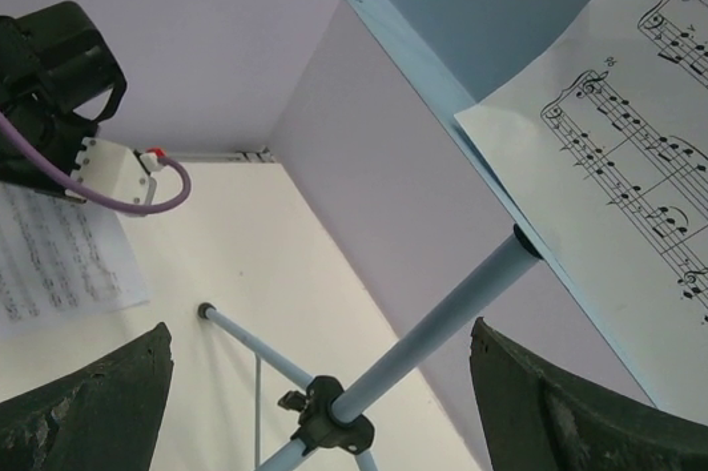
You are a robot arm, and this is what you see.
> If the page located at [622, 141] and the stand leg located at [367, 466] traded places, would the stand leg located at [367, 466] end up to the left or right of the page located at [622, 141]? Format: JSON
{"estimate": "right"}
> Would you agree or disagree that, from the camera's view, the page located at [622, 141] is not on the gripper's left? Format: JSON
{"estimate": "agree"}
